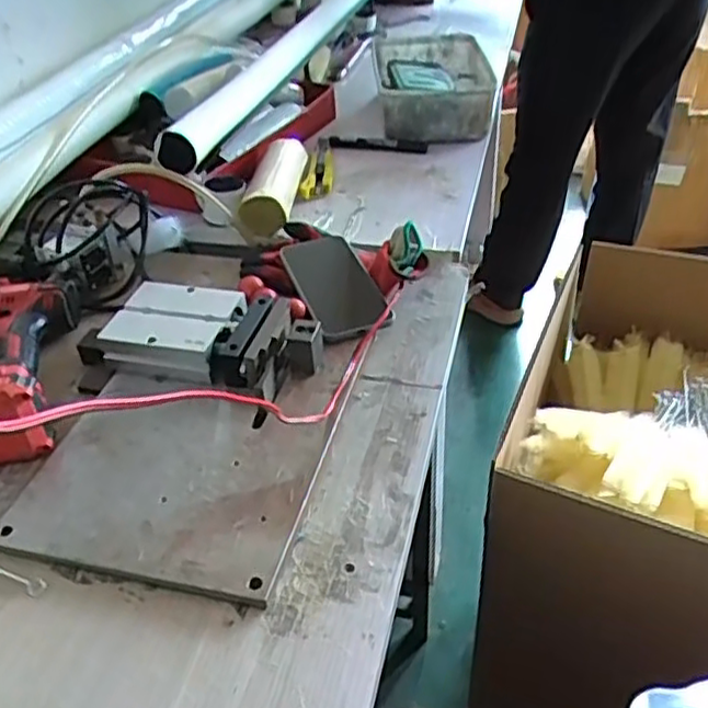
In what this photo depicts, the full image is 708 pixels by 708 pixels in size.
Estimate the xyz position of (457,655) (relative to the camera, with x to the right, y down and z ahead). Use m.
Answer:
(0.168, 0.490, 1.186)

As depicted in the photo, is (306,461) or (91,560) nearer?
(91,560)

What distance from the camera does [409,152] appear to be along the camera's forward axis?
41.69 inches

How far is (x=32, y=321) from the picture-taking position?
0.71 metres

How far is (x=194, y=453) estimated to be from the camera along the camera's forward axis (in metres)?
0.61

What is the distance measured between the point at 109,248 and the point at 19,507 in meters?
0.35

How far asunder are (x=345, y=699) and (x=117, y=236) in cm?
64.5

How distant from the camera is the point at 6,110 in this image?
0.95 m

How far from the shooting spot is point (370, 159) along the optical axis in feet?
3.44

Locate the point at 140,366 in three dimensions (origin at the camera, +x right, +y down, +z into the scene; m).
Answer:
(-0.200, 0.012, 0.683)

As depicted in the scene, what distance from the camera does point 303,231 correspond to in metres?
0.84

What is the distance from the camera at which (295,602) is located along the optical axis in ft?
1.65

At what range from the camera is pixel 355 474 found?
59.4 cm

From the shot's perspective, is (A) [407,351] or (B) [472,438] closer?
(A) [407,351]

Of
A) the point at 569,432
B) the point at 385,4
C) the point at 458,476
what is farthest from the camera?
the point at 385,4

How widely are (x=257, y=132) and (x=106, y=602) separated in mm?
725

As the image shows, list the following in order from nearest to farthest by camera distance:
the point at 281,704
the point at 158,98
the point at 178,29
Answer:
the point at 281,704 < the point at 158,98 < the point at 178,29

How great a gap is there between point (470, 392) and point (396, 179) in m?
0.79

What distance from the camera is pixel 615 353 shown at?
88.3 cm

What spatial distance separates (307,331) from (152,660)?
0.30 metres

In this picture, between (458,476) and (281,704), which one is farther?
(458,476)

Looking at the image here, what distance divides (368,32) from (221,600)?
4.582 ft

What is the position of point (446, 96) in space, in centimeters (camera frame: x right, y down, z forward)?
(13.3, -36.9, 104.9)
